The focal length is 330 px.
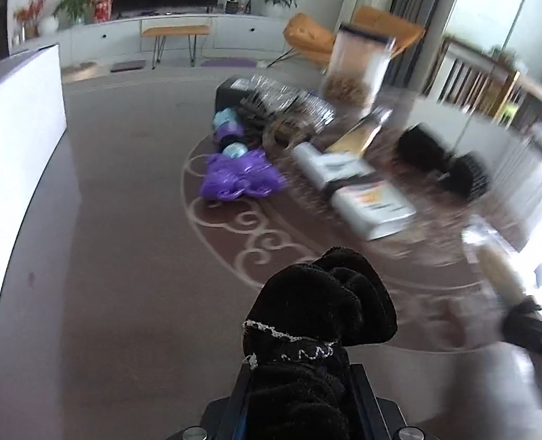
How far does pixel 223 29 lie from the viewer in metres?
2.325

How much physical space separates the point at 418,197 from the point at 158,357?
0.839 feet

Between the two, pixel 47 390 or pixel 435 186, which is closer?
pixel 47 390

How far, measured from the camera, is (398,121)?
44.3cm

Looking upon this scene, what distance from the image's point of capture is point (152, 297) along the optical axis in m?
0.162

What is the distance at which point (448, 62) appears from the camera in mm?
2030

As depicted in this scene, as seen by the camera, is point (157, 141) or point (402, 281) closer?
point (402, 281)

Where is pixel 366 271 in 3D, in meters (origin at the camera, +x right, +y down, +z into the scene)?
(0.039, 0.020, 0.127)

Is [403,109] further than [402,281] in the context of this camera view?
Yes

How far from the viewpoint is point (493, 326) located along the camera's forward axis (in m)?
0.180

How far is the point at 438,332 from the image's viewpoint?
170mm

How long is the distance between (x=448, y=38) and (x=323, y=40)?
962mm

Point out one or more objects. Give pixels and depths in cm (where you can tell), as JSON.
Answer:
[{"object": "counter", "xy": [122, 295], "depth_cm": 16.0}, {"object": "black velvet scrunchie", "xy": [312, 348], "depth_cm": 10.1}, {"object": "long white cabinet", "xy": [122, 37]}]

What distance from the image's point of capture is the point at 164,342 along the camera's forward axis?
0.144 metres

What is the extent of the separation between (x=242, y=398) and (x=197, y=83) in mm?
439

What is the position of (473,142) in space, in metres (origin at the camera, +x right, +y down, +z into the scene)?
(0.348, -0.158, 0.485)

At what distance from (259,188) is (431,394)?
173mm

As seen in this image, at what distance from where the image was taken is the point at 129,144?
0.924 ft
